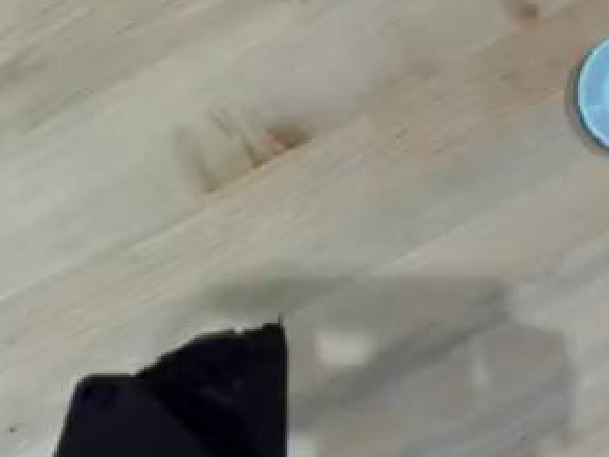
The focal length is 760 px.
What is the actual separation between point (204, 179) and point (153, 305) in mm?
85

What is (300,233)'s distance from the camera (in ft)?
1.572

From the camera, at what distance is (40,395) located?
46.9 centimetres

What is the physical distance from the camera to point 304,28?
0.497 m

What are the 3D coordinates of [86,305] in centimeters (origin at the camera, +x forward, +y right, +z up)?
(47.6, -13.7, -4.8)

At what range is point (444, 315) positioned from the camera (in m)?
0.470

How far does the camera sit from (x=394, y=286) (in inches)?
18.64

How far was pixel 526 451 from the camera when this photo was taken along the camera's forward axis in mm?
458

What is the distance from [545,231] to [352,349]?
0.139m

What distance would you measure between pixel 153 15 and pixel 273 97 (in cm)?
9.4

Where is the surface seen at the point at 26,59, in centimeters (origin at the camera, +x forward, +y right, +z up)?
(49.8, -18.0, 10.8)

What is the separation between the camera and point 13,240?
0.483m

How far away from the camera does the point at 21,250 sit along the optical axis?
1.580 ft

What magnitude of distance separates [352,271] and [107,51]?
211mm

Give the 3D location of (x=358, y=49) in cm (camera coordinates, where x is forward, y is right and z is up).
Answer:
(49.4, 3.4, 11.3)

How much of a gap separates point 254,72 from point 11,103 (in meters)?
0.158

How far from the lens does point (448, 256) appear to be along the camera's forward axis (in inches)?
18.71

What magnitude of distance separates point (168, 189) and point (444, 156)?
175 mm

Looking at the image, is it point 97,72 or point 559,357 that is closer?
point 559,357

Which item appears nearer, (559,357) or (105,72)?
(559,357)
